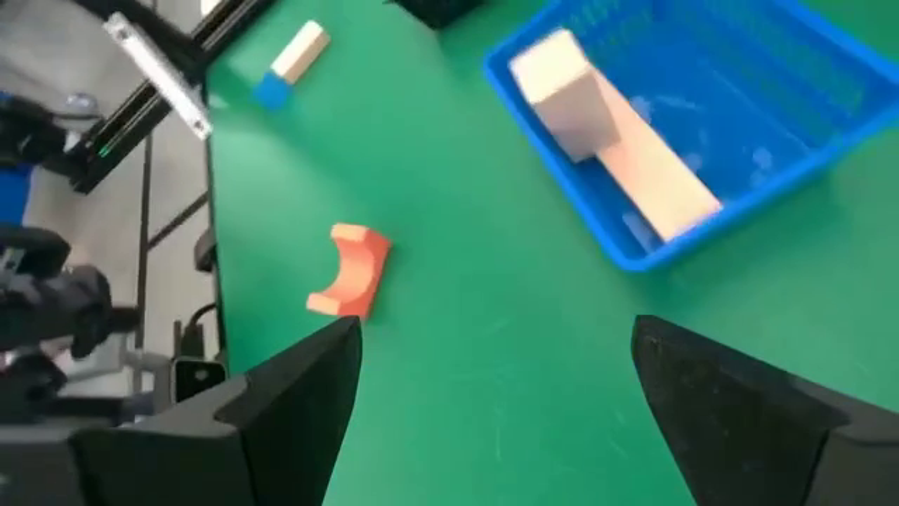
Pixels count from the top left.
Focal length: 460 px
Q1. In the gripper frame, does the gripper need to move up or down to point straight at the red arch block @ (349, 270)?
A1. down

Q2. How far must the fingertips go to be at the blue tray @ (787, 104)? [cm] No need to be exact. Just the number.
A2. 19

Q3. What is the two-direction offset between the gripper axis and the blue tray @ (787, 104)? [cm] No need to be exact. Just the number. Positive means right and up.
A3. 14, 5

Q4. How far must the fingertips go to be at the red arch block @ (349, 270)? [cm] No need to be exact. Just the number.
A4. 22

